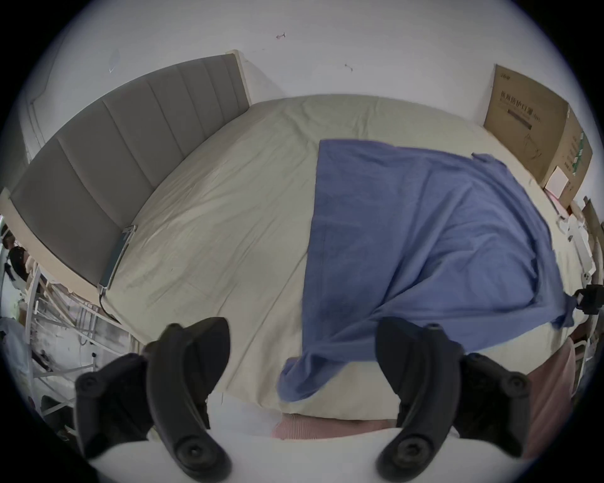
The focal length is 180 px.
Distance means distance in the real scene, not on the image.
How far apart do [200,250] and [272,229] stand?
0.377 feet

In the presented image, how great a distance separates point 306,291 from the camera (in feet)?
0.610

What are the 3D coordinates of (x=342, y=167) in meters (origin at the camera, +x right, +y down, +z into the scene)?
(0.075, -0.138, 0.307)

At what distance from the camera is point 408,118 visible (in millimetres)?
474

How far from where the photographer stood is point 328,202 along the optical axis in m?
0.259

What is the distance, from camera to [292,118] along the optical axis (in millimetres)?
512

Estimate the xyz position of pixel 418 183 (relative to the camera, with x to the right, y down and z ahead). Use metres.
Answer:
(0.207, -0.104, 0.265)

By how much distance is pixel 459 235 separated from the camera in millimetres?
195

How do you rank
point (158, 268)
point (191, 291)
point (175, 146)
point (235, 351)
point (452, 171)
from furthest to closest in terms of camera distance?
point (175, 146)
point (452, 171)
point (158, 268)
point (191, 291)
point (235, 351)

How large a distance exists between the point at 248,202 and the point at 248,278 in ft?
0.446

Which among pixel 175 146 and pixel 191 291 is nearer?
pixel 191 291

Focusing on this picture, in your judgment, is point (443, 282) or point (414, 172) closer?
point (443, 282)

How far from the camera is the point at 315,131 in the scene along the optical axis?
42.0 cm

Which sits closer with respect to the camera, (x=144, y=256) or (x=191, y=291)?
(x=191, y=291)

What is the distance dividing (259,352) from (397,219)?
23.6cm

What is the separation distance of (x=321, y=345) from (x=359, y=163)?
311 mm

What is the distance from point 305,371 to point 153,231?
0.370m

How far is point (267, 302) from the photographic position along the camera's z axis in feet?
0.607

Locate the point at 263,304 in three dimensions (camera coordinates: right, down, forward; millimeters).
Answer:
(-42, 68, 184)

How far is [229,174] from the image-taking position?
346mm

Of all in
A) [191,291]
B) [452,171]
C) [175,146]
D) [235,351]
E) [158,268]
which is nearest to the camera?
[235,351]

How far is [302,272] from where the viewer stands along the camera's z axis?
7.90 inches

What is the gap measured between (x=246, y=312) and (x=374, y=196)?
0.789 ft
